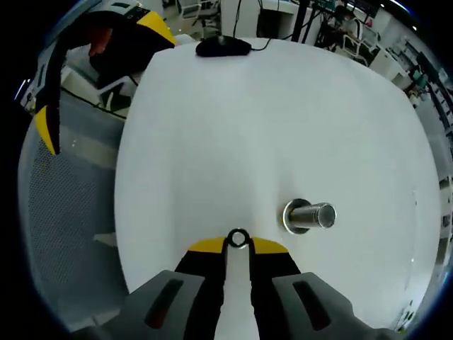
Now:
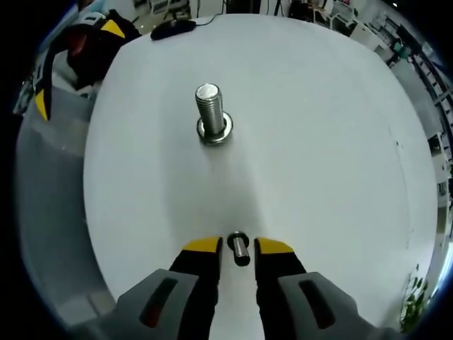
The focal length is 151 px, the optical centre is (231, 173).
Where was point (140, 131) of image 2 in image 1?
[202, 198]
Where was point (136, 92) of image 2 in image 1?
[188, 134]
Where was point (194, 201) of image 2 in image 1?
hidden
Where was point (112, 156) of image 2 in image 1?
[162, 219]
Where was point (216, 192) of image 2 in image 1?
hidden
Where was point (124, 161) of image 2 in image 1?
[182, 230]
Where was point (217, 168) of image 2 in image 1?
[290, 252]
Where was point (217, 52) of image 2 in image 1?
[285, 100]
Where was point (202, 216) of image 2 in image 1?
hidden
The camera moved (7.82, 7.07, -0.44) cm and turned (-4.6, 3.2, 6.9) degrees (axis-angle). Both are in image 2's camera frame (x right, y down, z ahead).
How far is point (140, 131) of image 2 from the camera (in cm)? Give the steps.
Match in image 1: (202, 198)
Lens distortion: too large to triangulate
Estimated depth ~ 16.0 cm
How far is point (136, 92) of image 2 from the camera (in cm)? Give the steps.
Match in image 1: (188, 134)
Lens distortion: too large to triangulate
Estimated depth ~ 17.6 cm
